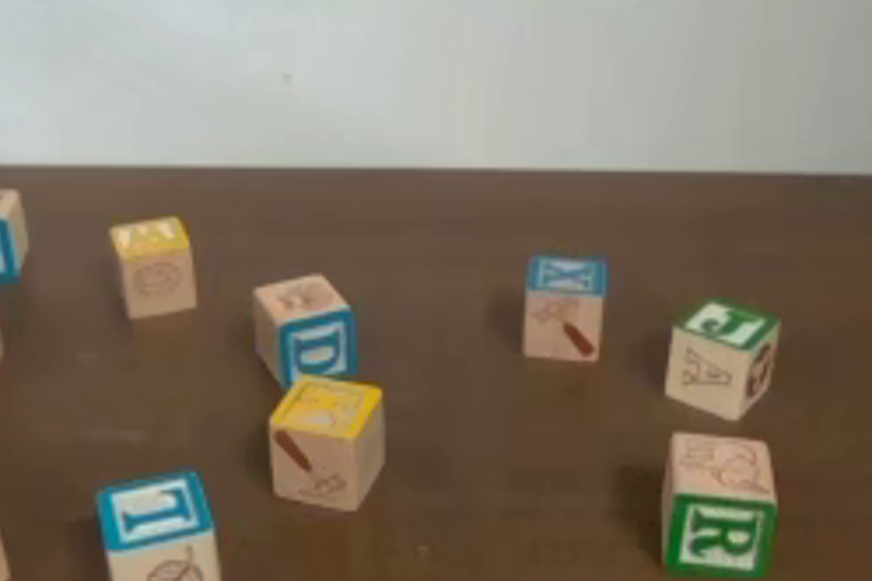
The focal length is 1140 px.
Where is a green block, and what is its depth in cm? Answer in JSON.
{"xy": [719, 526], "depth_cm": 33.8}
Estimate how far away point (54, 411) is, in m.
0.43
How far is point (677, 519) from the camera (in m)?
0.34
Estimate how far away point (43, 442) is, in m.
0.41
